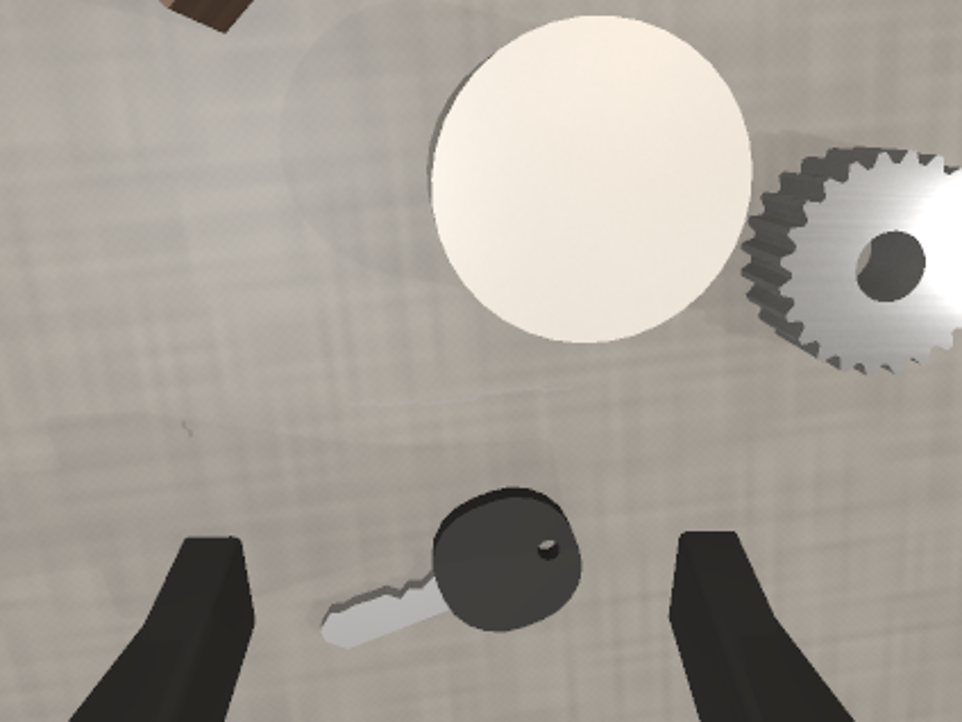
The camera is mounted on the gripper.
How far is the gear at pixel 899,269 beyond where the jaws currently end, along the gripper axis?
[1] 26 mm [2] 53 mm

[1] 26 mm

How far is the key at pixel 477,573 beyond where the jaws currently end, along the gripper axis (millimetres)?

14 mm

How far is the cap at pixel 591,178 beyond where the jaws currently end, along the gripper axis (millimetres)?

9 mm

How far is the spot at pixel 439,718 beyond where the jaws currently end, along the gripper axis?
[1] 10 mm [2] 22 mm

[1] 10 mm

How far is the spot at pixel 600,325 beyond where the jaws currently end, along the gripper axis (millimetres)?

5 mm

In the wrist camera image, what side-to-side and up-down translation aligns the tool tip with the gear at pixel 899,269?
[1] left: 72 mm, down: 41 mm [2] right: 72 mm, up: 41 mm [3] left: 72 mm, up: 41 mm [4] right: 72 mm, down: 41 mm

[2] right: 72 mm, up: 41 mm

